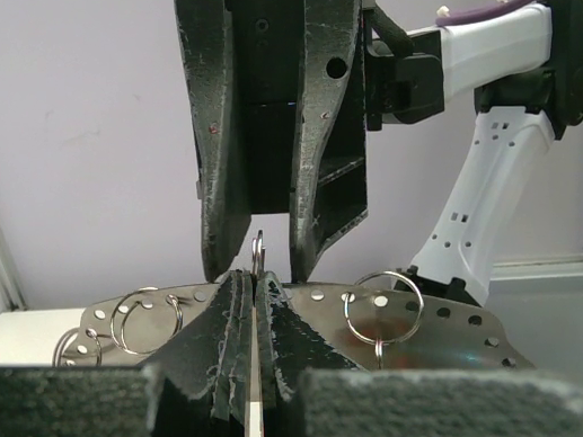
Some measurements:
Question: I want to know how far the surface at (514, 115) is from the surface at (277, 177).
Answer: 34.7 cm.

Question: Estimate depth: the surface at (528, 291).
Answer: 69.4 cm.

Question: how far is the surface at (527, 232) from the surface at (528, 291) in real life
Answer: 8.9 cm.

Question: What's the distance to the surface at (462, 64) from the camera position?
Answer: 38.5 cm.

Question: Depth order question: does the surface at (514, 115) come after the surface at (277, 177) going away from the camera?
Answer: Yes.

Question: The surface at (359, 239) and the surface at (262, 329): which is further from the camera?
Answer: The surface at (359, 239).

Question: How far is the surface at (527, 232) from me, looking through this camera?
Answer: 73.1 cm.

